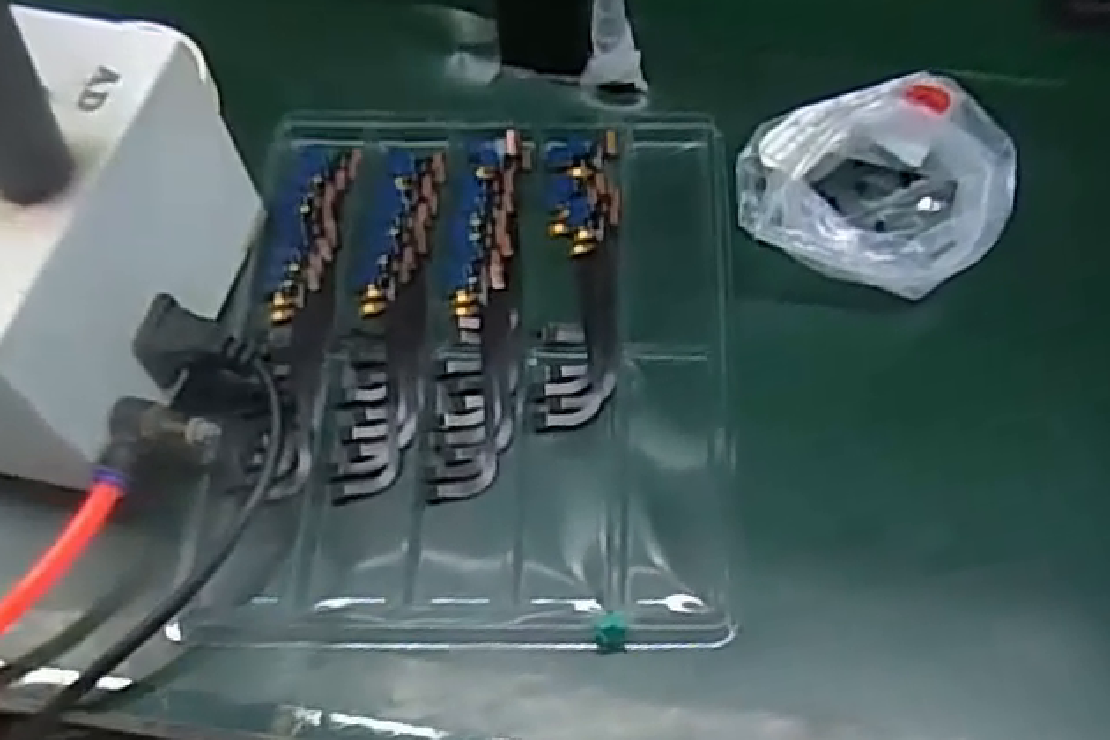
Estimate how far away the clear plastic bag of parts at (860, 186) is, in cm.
48.1
